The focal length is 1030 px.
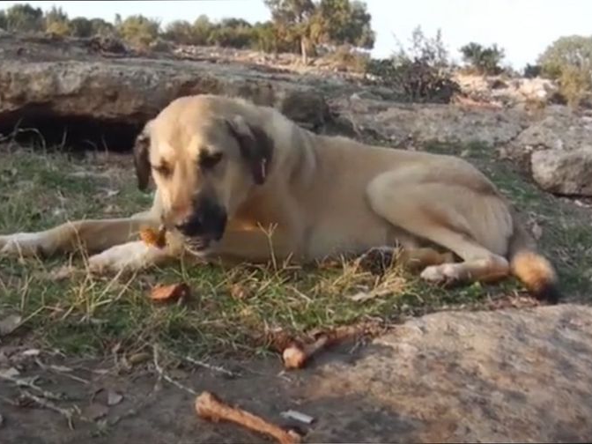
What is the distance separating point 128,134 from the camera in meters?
7.38

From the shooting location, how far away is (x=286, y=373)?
11.7 ft

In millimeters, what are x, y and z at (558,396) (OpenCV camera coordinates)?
(844, 563, 3356)

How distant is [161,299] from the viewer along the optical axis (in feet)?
13.7

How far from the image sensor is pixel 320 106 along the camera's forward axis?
776cm

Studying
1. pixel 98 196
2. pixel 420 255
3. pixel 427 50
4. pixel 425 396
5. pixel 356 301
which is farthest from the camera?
pixel 427 50

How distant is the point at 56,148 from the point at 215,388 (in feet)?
13.4

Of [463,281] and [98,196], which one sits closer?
[463,281]

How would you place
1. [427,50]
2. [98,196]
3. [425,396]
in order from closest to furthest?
1. [425,396]
2. [98,196]
3. [427,50]

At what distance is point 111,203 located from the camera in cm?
603

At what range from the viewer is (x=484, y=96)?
11.5 meters

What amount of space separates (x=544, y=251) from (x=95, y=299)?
2718 millimetres

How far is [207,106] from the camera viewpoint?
481 centimetres

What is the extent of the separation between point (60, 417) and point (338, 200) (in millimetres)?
2387

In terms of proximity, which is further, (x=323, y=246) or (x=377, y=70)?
(x=377, y=70)

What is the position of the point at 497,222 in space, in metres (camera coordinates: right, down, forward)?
(1.02, 0.00, 5.27)

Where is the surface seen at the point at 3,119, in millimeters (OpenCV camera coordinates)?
(-2039, -717, 7178)

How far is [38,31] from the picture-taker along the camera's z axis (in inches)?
512

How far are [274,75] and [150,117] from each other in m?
2.63

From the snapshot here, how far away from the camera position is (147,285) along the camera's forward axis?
4485 millimetres

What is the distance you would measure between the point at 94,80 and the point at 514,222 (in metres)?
3.23

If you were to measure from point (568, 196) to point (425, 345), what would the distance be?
3.88m

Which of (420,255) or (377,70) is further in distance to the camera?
(377,70)
